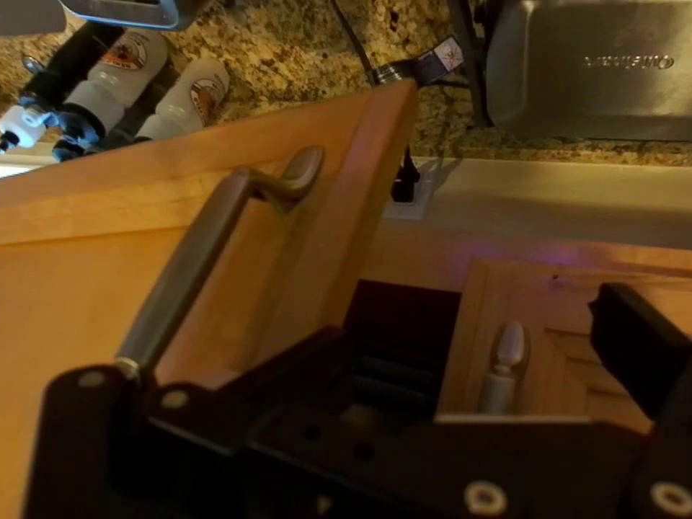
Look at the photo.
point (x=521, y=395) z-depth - 19.6 cm
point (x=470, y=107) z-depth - 75.6 cm
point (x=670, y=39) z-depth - 49.7 cm
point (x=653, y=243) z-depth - 60.8 cm
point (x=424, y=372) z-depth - 31.8 cm
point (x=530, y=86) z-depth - 58.1 cm
